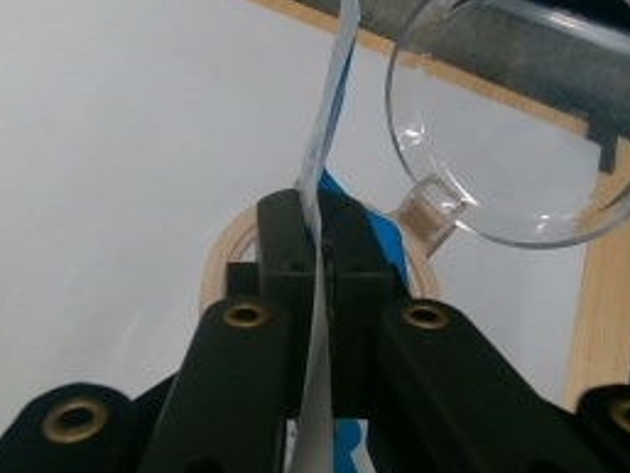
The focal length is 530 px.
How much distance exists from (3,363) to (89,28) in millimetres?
212

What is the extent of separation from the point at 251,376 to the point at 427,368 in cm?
2.2

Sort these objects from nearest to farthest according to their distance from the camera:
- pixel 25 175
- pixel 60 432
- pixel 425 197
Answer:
pixel 60 432 → pixel 425 197 → pixel 25 175

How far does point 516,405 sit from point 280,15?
0.34m

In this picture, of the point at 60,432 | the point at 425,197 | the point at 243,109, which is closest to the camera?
the point at 60,432

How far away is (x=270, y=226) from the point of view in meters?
0.10

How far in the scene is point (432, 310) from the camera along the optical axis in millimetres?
81

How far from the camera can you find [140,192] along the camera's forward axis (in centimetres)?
28.1

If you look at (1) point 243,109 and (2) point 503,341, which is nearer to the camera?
(2) point 503,341

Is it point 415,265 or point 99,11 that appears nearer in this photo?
point 415,265

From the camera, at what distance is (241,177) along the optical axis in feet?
0.98

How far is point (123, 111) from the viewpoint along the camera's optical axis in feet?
0.99

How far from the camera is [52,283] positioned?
0.819 ft

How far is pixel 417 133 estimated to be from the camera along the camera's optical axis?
7.12 inches

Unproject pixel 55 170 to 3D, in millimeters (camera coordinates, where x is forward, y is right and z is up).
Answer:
(276, -140, 36)

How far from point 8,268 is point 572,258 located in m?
0.31

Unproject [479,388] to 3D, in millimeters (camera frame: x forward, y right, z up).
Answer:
(65, 19, -18)

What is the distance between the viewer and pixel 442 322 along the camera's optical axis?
7.8 centimetres

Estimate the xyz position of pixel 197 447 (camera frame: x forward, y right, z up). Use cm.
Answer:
(5.4, -1.2, -2.2)

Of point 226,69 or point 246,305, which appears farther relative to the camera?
point 226,69

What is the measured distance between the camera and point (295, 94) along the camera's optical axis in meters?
0.33

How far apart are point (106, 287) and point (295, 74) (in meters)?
0.18

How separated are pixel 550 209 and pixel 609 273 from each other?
0.19 meters
